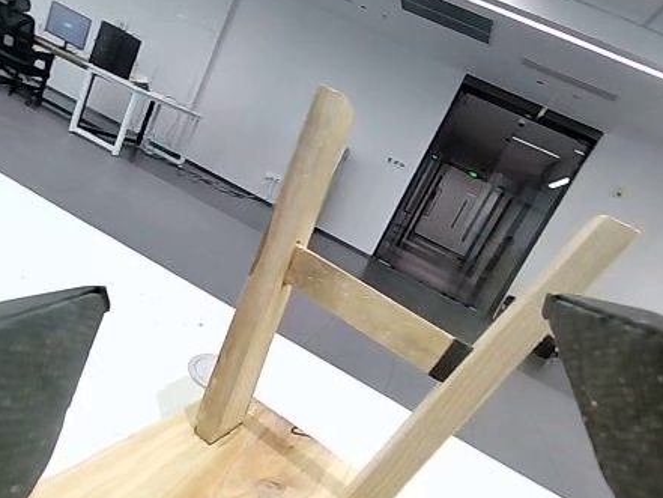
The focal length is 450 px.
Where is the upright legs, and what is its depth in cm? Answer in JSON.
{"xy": [275, 268], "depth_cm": 26.0}
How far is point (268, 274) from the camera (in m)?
0.259
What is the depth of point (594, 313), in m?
0.079
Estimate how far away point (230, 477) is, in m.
0.243
